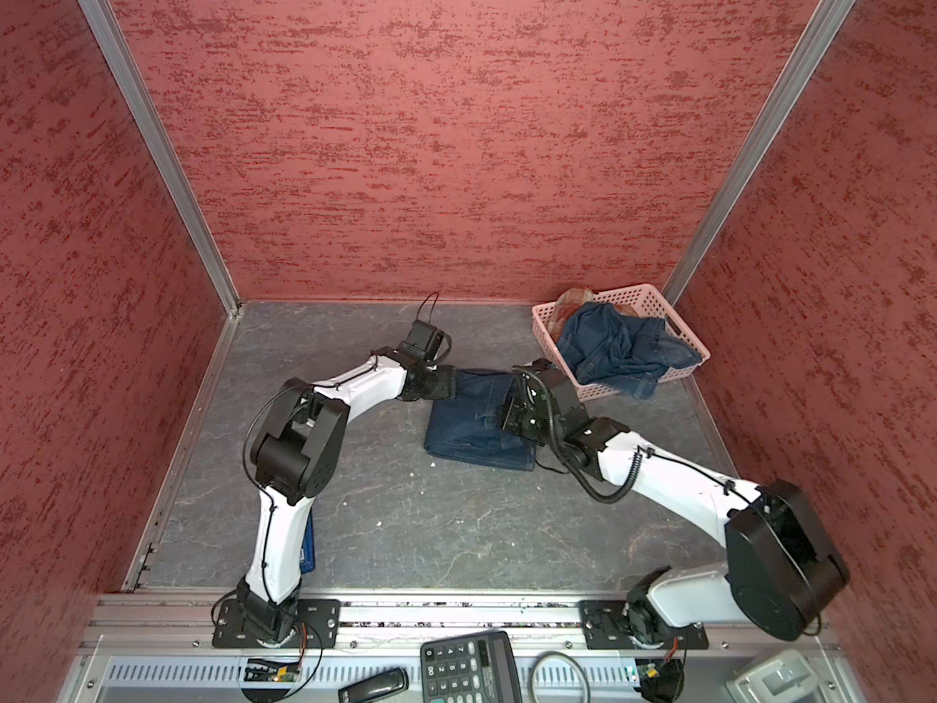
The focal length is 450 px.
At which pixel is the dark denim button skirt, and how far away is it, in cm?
(465, 424), 90.9 cm
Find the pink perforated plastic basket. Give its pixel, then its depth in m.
(642, 301), 1.211 m
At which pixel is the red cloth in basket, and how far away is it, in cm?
(572, 297), 111.0 cm
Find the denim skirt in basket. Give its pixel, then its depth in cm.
(602, 344), 104.0 cm
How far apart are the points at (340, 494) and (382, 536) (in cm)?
12.1
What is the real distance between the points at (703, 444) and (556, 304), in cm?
44.8
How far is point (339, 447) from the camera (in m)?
0.586
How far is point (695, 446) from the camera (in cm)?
98.2
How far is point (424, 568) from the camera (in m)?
0.814
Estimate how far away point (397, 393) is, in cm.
73.3
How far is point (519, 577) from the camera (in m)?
0.808
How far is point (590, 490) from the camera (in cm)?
59.3
